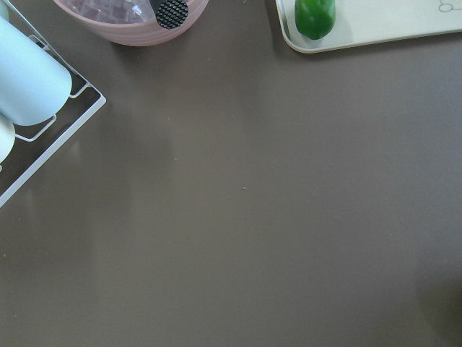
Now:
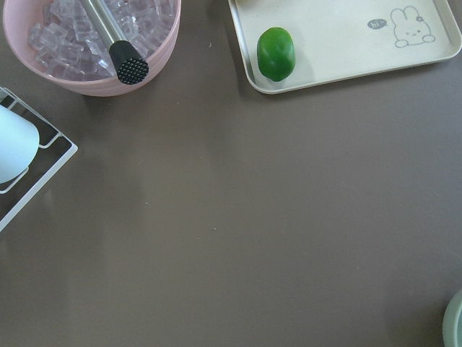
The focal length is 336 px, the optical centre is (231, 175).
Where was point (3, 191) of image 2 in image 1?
[31, 139]
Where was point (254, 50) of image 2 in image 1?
[291, 5]
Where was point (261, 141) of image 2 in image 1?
[295, 101]
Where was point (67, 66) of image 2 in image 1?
[99, 11]
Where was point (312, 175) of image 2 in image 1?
[346, 138]
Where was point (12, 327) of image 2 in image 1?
[37, 275]
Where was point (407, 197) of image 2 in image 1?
[443, 166]
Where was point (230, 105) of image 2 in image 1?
[264, 63]
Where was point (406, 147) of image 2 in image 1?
[445, 115]
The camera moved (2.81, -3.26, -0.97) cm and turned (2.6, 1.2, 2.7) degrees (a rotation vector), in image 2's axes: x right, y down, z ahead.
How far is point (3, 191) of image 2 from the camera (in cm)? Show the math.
Same point in image 1: (31, 139)
Lens distortion: small
Corrected for the turn = (31, 139) rotated by (-2.6, -1.2, -2.7) degrees = (21, 164)
Parallax in y = 164 − 191 = -27 px
Pixels from centre = 164 − 175 = -11 px
Depth = (focal length × move down − pixels from centre × move ahead) / parallax = (336 × (-3.26) − (-11) × (-0.97)) / (-27) = (-1095.36 − 10.67) / (-27) = -1106.03 / (-27) = 41.0 cm
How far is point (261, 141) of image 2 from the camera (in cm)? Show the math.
Same point in image 1: (295, 101)
Lens distortion: small
Corrected for the turn = (295, 101) rotated by (-2.6, -1.2, -2.7) degrees = (284, 114)
Parallax in y = 114 − 141 = -27 px
Pixels from centre = 114 − 175 = -61 px
Depth = (focal length × move down − pixels from centre × move ahead) / parallax = (336 × (-3.26) − (-61) × (-0.97)) / (-27) = (-1095.36 − 59.17) / (-27) = -1154.53 / (-27) = 42.8 cm
